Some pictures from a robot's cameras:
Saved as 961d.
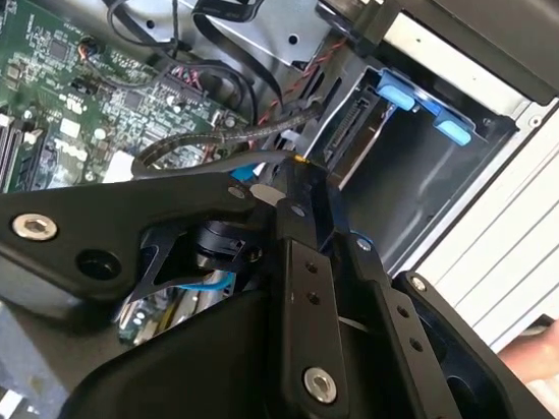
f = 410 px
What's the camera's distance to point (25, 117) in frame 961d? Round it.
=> About 0.31 m.
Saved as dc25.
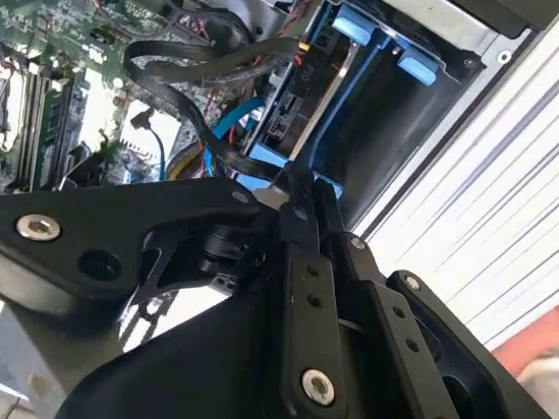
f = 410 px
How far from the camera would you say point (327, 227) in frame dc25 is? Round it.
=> About 0.13 m.
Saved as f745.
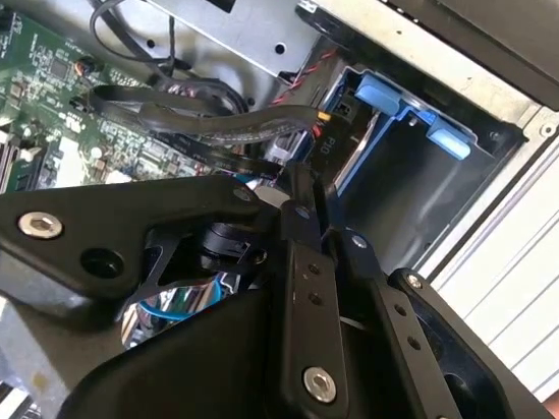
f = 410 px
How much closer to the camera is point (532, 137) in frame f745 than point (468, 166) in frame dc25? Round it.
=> 0.20 m.
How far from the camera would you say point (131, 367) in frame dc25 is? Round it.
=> About 0.06 m.
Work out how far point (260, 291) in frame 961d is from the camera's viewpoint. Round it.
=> About 0.09 m.
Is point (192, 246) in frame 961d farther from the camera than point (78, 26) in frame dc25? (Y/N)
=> N.
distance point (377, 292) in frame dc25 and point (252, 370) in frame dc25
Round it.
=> About 0.04 m.
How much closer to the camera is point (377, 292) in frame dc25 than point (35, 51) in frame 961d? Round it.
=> 0.19 m.
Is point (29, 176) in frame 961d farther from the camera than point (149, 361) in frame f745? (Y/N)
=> Y.
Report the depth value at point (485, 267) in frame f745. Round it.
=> About 0.34 m.
